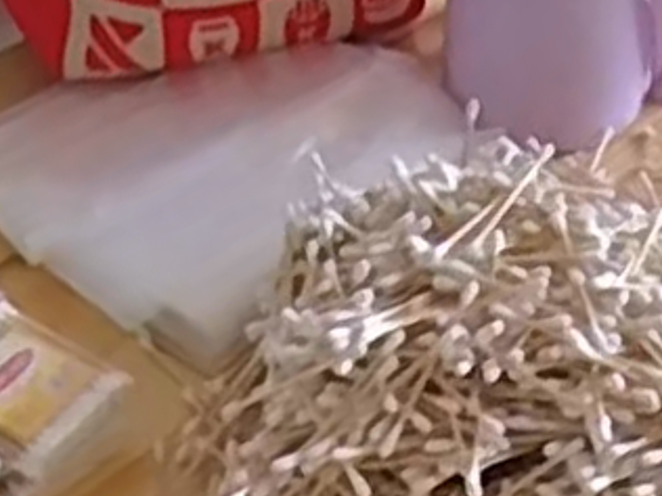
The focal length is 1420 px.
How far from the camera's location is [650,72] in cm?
73.3

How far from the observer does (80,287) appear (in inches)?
25.42

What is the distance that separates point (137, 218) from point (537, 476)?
9.37 inches

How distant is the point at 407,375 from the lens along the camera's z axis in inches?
20.51

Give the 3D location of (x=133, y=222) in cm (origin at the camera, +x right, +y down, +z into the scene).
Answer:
(-9.0, -1.1, 66.1)

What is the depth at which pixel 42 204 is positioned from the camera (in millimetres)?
686

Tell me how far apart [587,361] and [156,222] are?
23.1cm

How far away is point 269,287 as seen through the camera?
59.1cm

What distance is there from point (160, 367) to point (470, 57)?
236mm

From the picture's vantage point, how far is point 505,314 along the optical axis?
523mm

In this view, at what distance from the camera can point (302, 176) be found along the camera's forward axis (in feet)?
2.193

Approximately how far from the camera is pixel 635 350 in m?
0.522

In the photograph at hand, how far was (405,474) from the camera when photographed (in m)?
0.522

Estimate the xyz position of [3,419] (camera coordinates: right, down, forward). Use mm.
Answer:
(-127, 67, 565)

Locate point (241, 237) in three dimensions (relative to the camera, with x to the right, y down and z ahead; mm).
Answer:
(-40, -5, 648)

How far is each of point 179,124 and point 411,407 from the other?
262 millimetres

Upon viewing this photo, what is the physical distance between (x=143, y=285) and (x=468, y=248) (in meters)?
0.173
